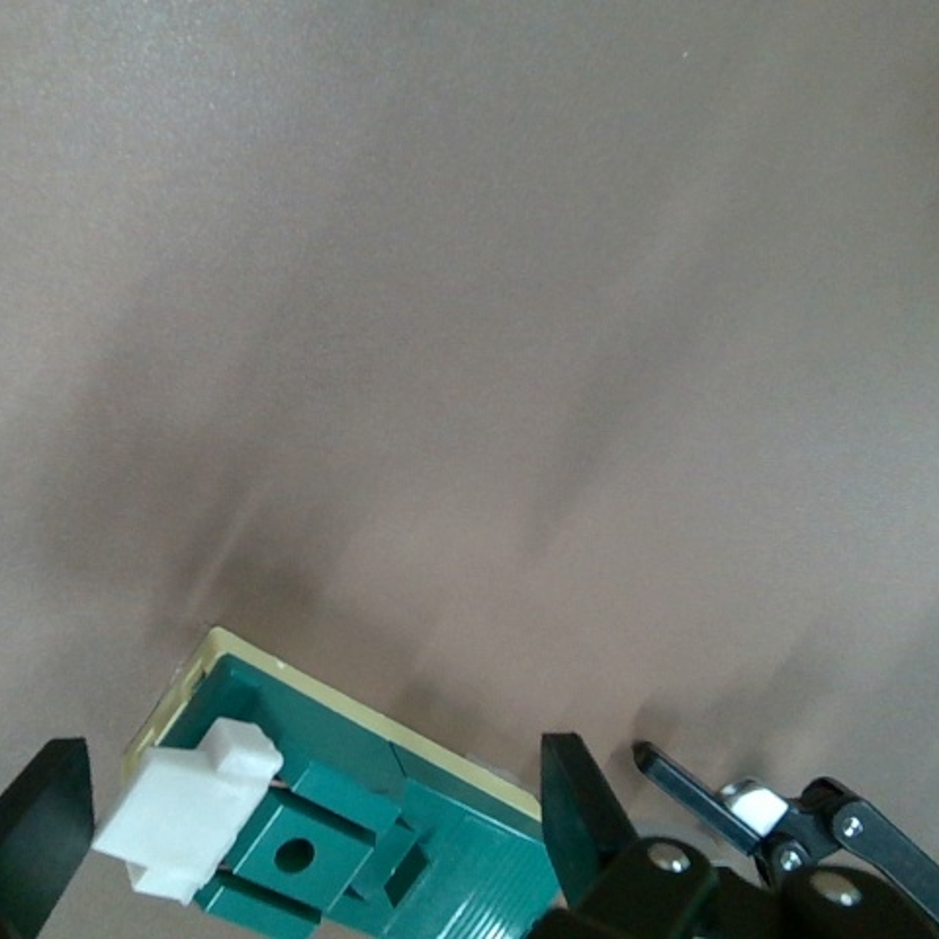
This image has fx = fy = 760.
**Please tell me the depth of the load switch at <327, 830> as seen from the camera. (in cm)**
16.2 cm or so.

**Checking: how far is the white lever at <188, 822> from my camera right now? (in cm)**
Approximately 15.0 cm.

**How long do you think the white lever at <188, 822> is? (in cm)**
My estimate is 3.8 cm.

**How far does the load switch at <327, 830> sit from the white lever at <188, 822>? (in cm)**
Best guess: 3.0 cm.

